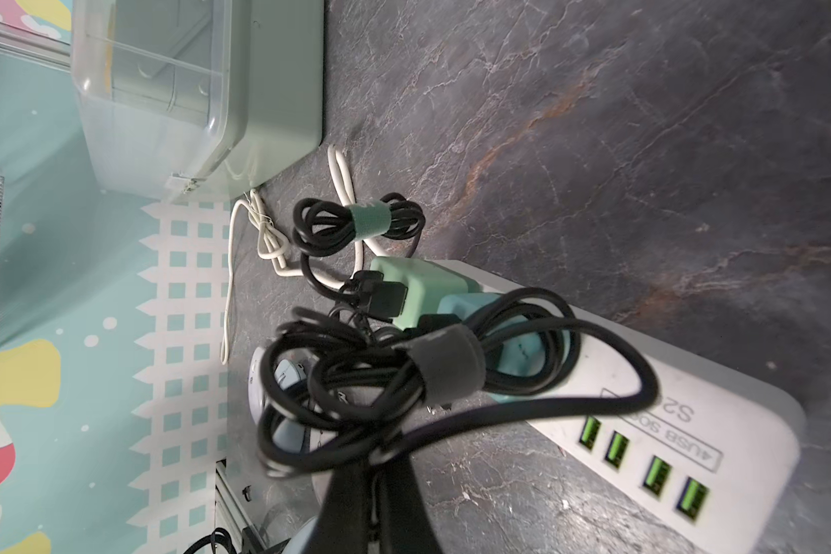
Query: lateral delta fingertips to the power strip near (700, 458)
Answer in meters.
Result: 0.11 m right
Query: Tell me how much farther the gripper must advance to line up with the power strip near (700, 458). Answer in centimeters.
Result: 1 cm
